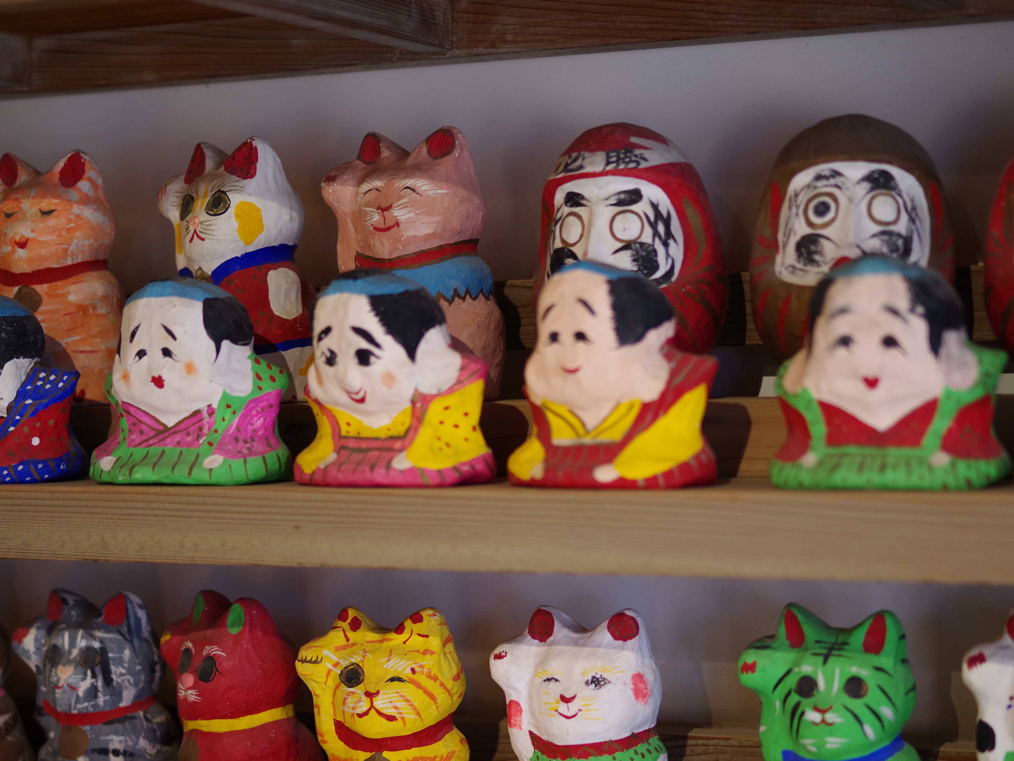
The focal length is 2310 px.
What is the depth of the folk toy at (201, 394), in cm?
107.1
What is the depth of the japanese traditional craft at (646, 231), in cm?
101.8
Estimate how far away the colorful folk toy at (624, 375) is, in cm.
97.8
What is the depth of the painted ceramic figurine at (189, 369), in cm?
107.1
